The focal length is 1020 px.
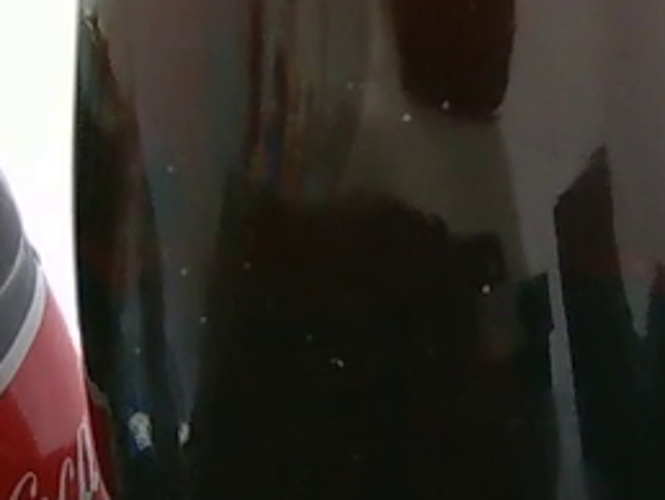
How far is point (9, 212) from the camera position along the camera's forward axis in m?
0.115

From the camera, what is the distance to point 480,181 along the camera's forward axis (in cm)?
6.5

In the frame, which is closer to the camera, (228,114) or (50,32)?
(228,114)

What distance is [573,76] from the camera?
6.4cm

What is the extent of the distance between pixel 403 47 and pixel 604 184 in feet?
0.052

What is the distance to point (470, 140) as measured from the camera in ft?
0.210

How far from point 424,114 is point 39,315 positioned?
66 millimetres

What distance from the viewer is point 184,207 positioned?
7.2cm

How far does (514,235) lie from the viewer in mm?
66

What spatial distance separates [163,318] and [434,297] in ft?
0.068

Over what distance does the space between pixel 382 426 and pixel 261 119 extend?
22mm

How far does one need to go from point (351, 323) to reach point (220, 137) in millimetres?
15

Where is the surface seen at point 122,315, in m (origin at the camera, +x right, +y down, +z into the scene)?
(-0.015, 0.005, 0.079)

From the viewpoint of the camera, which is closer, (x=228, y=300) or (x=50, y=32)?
(x=228, y=300)

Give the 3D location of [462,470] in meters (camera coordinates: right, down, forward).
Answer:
(0.009, 0.016, 0.071)

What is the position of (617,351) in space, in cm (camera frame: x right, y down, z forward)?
(2.0, 0.7, 7.0)

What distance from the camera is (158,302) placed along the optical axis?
7.6 centimetres

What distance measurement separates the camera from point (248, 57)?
66 mm

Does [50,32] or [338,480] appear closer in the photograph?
[338,480]

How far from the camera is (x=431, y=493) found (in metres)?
0.071

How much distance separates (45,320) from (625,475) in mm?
70
